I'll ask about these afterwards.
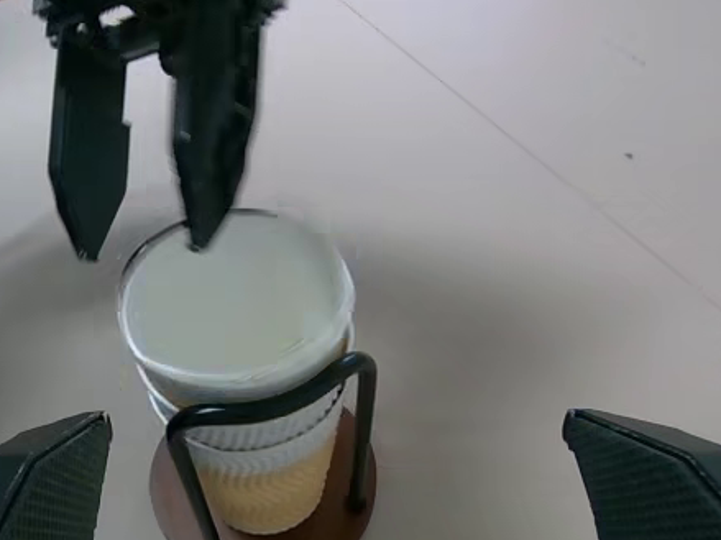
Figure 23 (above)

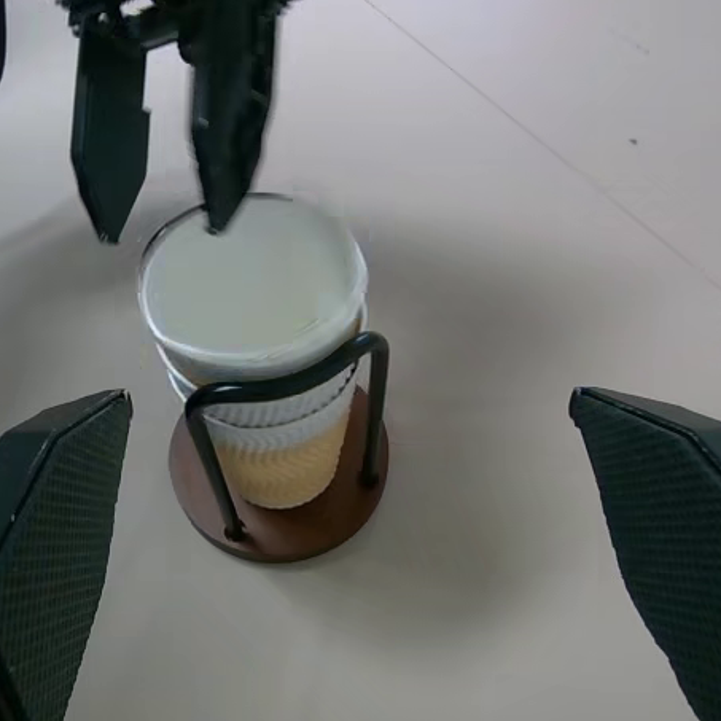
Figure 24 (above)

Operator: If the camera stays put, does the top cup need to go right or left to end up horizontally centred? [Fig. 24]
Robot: right
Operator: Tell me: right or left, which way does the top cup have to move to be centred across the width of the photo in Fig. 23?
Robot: right
